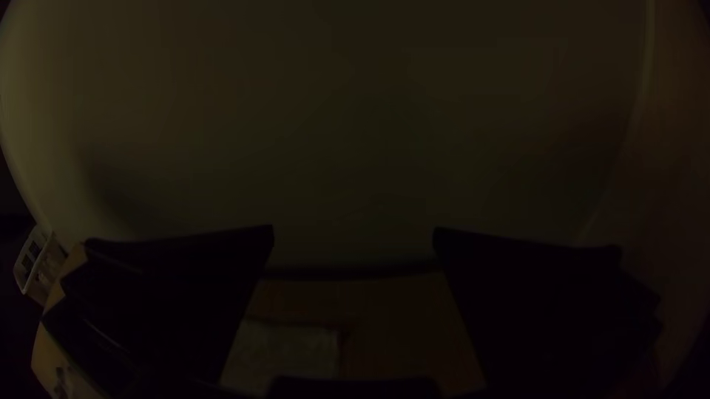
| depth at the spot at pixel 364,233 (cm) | 35.0 |
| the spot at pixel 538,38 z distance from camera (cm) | 20.2 |
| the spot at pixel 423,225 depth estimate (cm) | 34.7 |
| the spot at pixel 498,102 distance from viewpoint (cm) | 24.7 |
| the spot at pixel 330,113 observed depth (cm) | 25.2 |
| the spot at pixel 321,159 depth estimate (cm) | 28.1 |
